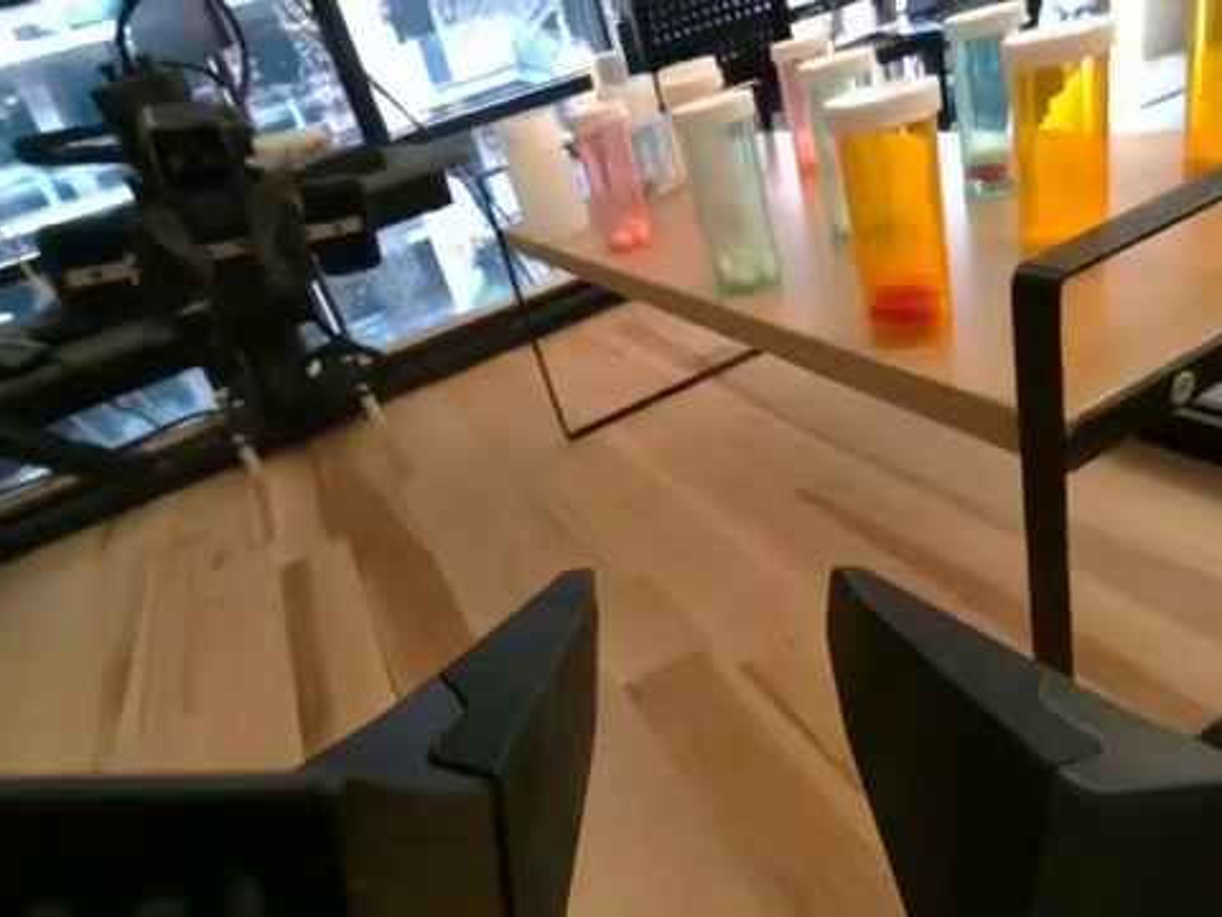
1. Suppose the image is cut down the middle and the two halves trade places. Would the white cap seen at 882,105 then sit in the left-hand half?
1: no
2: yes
2: yes
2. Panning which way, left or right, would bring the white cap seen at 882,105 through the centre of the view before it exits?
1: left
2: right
2: right
